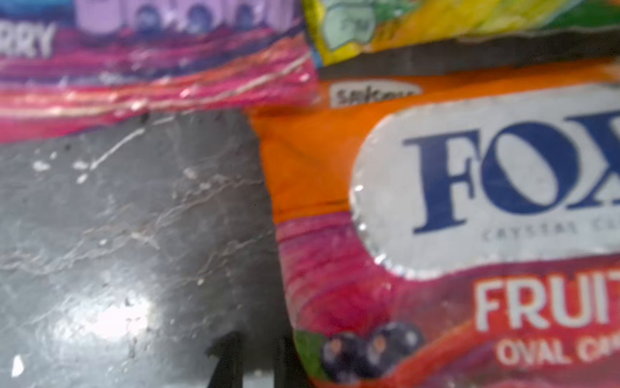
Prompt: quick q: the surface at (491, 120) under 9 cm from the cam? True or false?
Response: true

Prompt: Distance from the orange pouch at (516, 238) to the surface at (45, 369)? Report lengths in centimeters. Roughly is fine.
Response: approx 13 cm

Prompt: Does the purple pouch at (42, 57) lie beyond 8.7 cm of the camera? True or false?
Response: false

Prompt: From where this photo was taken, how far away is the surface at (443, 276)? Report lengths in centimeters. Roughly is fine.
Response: 7 cm from the camera.

